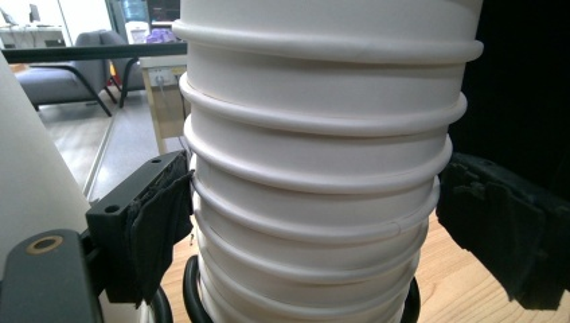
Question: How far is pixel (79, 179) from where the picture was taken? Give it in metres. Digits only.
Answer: 1.768

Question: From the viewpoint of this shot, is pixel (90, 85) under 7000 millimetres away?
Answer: Yes.

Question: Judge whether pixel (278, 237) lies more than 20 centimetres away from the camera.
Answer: No.

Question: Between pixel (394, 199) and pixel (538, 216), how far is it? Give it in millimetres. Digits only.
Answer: 35

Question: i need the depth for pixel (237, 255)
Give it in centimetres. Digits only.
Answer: 7.0

